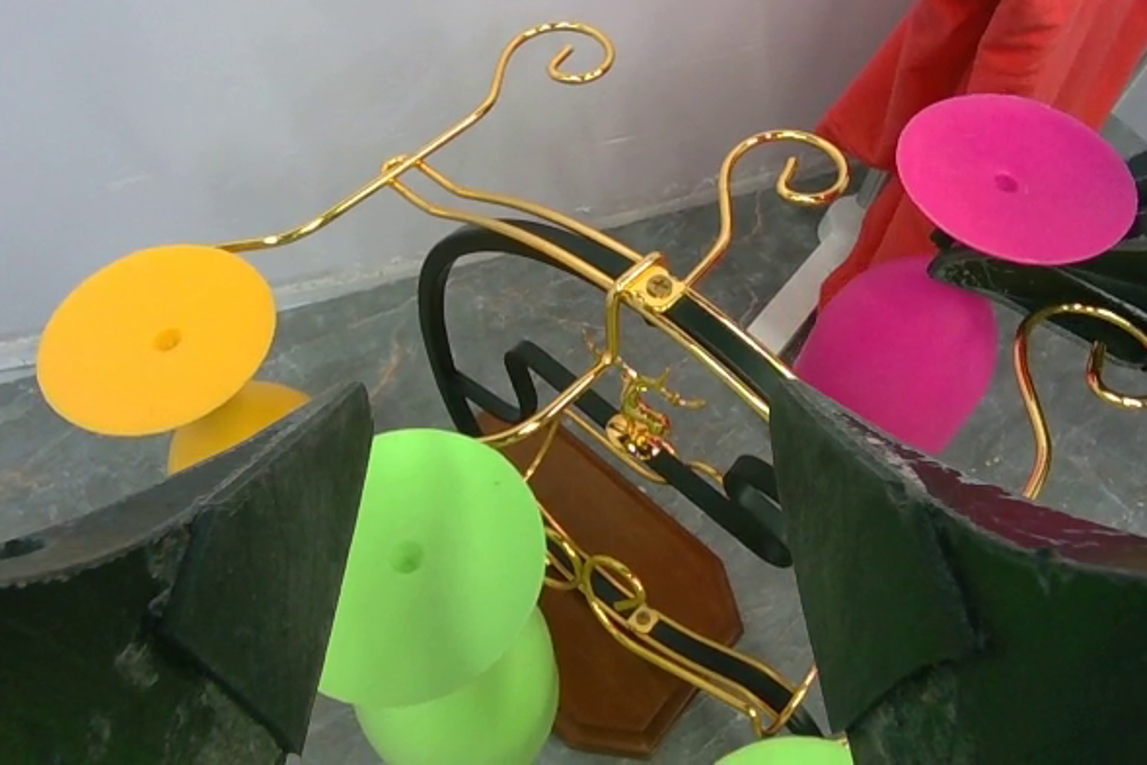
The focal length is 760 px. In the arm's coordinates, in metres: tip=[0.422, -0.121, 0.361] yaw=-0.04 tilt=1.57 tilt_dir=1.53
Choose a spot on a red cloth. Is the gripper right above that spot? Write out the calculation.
Red cloth: at (1048, 16)
Going straight down, the gripper lands at: (554, 728)
Gap right in the image ≈ 0.194 m
Gap up in the image ≈ 0.199 m
Image right, in the arm's axes = (cos(yaw), sin(yaw)) = (cos(-0.04), sin(-0.04)) = (0.999, -0.040)
Image up, in the arm's axes = (-sin(yaw), cos(yaw)) = (0.040, 0.999)
Move = gap right * image right + gap up * image up = 0.194 * (0.999, -0.040) + 0.199 * (0.040, 0.999) = (0.202, 0.191) m
Goal = tip + move = (0.422, -0.121) + (0.202, 0.191) = (0.624, 0.070) m
Length of the move = sqrt(0.202^2 + 0.191^2) = 0.278 m
Lined up (within 0.02 m)? 0.278 >= 0.02, so no
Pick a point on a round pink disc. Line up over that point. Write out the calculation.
Round pink disc: at (1005, 172)
Going straight down, the gripper lands at: (554, 728)
Gap right in the image ≈ 0.148 m
Gap up in the image ≈ 0.112 m
Image right, in the arm's axes = (cos(yaw), sin(yaw)) = (cos(-0.04), sin(-0.04)) = (0.999, -0.040)
Image up, in the arm's axes = (-sin(yaw), cos(yaw)) = (0.040, 0.999)
Move = gap right * image right + gap up * image up = 0.148 * (0.999, -0.040) + 0.112 * (0.040, 0.999) = (0.152, 0.106) m
Goal = tip + move = (0.422, -0.121) + (0.152, 0.106) = (0.574, -0.015) m
Length of the move = sqrt(0.152^2 + 0.106^2) = 0.185 m
Already lined up (within 0.02 m)? 0.185 >= 0.02, so no
